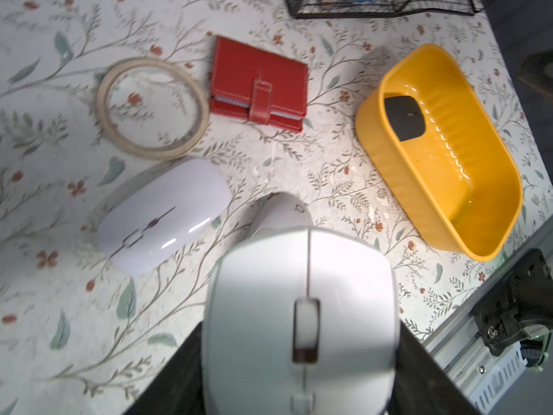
Q: Estimate the true distance between the yellow storage box located at (449, 171) and the white mouse located at (165, 214).
A: 0.387 meters.
Q: Can the hand, opened 0.03 meters, get around the white mouse located at (165, 214)? Reply YES or NO.
A: NO.
Q: Ranking the yellow storage box located at (449, 171) and the white mouse located at (165, 214) by distance from the camera, which comes out farther?
A: The yellow storage box.
Q: Can you estimate how wide the red wallet located at (259, 83) actually is?
A: 0.101 meters.
Q: what is distance of the red wallet located at (259, 83) to the camera
A: 0.267 meters.
